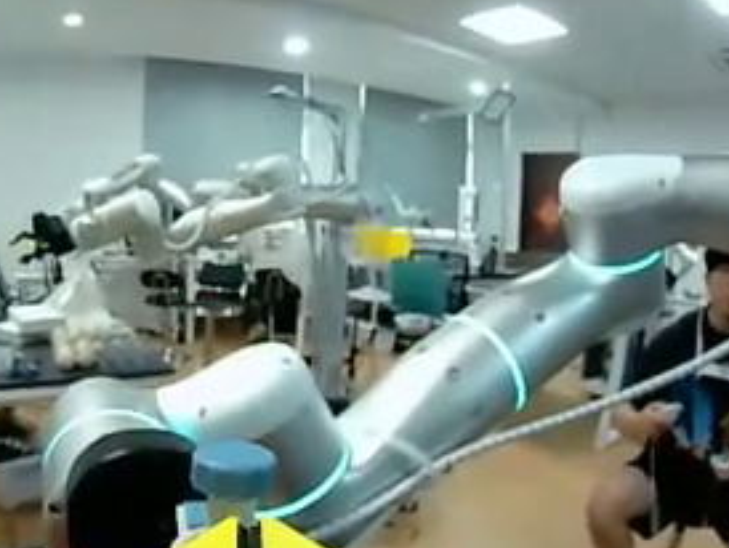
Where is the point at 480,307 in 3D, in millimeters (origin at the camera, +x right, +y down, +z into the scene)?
(103, 28, 495)

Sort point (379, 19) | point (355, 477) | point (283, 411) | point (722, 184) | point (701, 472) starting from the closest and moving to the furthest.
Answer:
1. point (283, 411)
2. point (355, 477)
3. point (722, 184)
4. point (701, 472)
5. point (379, 19)

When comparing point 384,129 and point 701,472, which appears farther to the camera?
point 384,129

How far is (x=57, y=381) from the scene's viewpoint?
117.4 cm

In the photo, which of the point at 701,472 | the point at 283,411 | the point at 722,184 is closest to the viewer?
the point at 283,411

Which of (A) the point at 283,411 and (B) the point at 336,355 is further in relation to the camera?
(B) the point at 336,355

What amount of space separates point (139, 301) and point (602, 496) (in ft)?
13.02

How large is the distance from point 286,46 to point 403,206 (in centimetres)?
216.6

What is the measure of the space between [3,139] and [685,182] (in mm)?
4800

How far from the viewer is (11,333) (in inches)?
54.43

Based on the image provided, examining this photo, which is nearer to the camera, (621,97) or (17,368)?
(17,368)

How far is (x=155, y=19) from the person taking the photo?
357.5 cm

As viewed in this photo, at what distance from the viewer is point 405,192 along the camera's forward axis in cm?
647.4

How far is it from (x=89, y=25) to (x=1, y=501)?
3.34 m

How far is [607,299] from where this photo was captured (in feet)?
1.65

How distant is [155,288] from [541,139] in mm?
5010

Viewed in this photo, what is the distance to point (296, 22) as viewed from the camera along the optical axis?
3.83 meters

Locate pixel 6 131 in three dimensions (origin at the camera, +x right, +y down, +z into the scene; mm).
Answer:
(-2875, -1246, 3877)

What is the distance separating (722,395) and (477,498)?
123.5 cm

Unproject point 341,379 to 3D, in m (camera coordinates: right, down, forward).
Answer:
(-0.088, 0.431, 2.300)

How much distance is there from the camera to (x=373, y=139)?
615.4 centimetres

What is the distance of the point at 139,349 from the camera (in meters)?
1.44

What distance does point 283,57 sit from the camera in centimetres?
478.6
